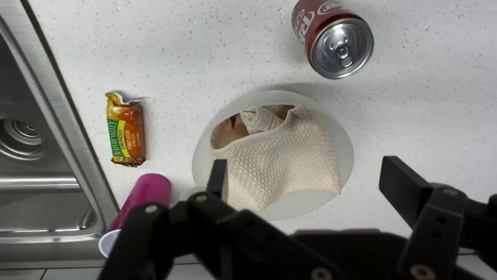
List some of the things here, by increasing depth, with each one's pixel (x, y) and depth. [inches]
- red soda can: [336, 42]; 9.4 in
- beige cloth: [278, 158]; 12.1 in
- white plastic bowl: [106, 243]; 15.3 in
- white plastic bowl: [296, 204]; 16.9 in
- pink plastic cup: [151, 188]; 17.4 in
- stainless steel sink: [57, 201]; 20.2 in

